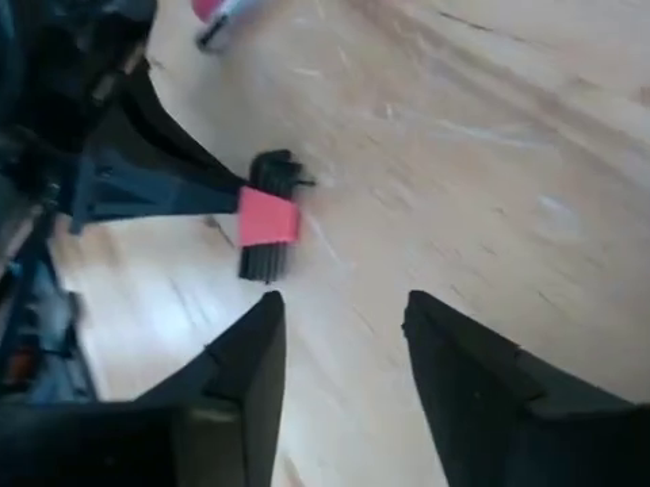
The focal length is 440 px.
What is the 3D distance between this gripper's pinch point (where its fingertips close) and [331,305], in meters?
0.068

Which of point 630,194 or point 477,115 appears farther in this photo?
point 477,115

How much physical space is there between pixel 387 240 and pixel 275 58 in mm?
110

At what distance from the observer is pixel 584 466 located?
4.8cm

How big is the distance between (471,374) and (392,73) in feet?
0.410

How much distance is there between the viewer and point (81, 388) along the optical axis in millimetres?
345

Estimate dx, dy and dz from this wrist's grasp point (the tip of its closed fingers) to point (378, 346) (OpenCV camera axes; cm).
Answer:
(1.2, 1.9, 5.2)

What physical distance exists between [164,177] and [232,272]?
59 mm

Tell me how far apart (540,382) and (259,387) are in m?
0.041

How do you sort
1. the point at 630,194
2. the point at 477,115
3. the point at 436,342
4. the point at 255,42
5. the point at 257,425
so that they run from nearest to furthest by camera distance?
the point at 257,425
the point at 436,342
the point at 630,194
the point at 477,115
the point at 255,42

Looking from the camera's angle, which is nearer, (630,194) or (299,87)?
(630,194)

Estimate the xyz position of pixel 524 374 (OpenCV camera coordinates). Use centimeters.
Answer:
(3.0, 2.0, 6.6)

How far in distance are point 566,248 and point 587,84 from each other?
4.5 centimetres

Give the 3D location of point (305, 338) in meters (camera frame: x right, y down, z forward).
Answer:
(-0.008, 0.040, 0.186)

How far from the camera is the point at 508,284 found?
0.433 feet

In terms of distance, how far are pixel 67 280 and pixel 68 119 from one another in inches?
10.13

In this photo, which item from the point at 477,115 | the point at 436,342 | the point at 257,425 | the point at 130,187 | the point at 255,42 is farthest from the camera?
the point at 255,42

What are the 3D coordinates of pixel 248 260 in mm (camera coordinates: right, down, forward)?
(-36, 8, 207)

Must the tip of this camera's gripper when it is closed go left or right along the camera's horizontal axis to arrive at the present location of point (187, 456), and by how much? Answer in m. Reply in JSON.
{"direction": "left", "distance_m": 0.020}

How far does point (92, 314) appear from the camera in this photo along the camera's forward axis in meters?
0.337

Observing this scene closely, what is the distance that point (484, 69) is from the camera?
141mm

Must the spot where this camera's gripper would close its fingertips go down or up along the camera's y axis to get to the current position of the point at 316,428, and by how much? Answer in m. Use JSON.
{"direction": "down", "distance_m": 0.057}

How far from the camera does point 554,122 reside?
0.126m

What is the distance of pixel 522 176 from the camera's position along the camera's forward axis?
131mm

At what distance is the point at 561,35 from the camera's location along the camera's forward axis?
126 millimetres

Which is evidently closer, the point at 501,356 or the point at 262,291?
the point at 501,356

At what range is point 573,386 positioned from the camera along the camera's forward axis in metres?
0.063
